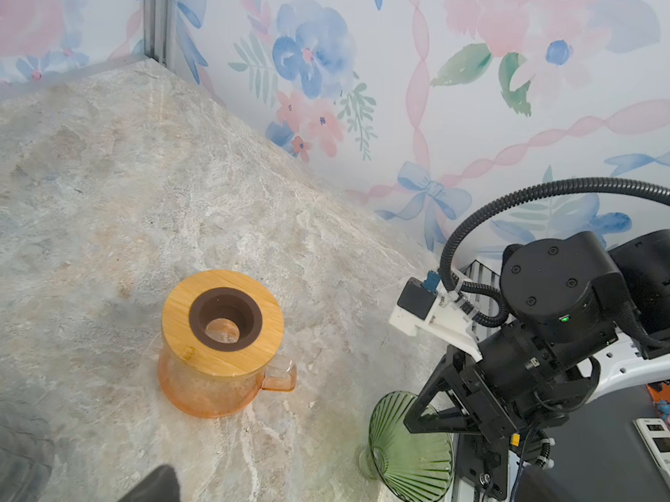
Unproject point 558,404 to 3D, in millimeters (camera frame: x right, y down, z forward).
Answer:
(241, 155, 355)

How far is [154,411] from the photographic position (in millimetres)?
330

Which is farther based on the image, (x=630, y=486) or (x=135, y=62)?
(x=135, y=62)

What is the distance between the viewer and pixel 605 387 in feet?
1.194

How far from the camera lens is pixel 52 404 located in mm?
305

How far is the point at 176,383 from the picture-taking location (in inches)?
11.69

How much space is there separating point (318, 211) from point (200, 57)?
377 millimetres

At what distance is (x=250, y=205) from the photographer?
1.805 ft

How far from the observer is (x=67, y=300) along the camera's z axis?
1.191 ft

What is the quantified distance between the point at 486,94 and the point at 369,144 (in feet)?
0.685

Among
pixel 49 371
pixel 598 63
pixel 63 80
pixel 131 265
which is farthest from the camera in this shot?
pixel 63 80

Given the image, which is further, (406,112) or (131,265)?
(406,112)

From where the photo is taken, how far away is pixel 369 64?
59.8cm

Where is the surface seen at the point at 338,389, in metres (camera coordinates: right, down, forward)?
(0.005, 0.159, 0.414)

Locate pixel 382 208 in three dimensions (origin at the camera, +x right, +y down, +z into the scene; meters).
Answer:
(0.100, -0.077, 0.728)

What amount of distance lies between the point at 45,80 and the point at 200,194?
26.8cm

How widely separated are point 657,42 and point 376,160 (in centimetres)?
41.1

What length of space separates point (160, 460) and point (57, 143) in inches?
15.81

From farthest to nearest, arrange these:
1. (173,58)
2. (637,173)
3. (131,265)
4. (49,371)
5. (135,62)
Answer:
(173,58)
(135,62)
(637,173)
(131,265)
(49,371)

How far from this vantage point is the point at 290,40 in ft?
2.067

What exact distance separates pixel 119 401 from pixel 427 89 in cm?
57.0

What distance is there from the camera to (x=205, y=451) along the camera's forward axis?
0.324 metres

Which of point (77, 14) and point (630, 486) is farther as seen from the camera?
point (77, 14)
